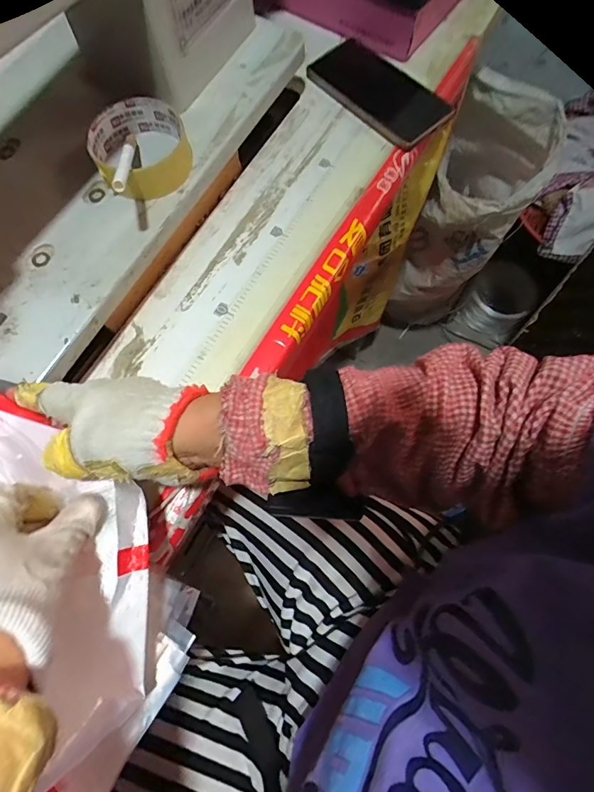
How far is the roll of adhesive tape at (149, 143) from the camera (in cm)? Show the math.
Endpoints: (86, 148), (191, 148)
Real span ≈ 9.1 cm
Span in the image = 191 − 86 = 105 px
Focal length ≈ 410 px
Depth = focal length × real span / span in the image = 410 × 9.1 / 105 = 35.5 cm
